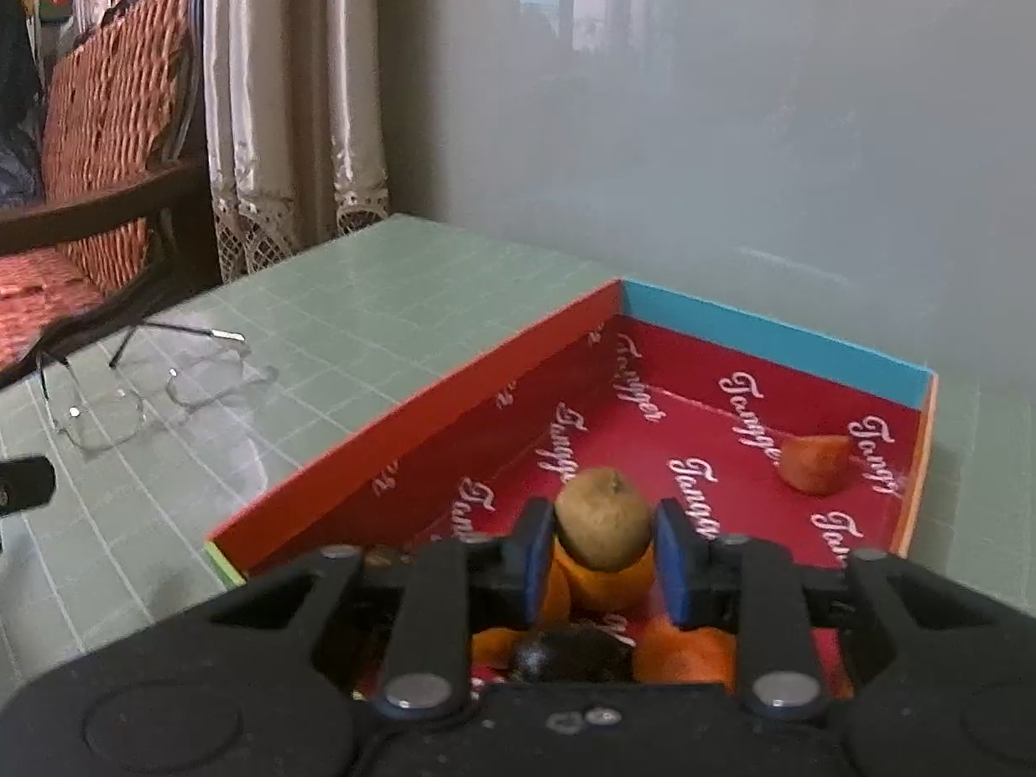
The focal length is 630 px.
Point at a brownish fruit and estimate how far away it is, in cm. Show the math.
Position in the image: (812, 466)
Endpoints: (814, 435), (814, 495)
Apparent size = 495 − 435 = 60 px
Real size ≈ 2.6 cm
Depth = focal length × real size ÷ apparent size = 630 × 2.6 ÷ 60 = 27.3 cm
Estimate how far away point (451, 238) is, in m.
0.54
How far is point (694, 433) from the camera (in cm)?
29.8
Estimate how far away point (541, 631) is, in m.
0.16
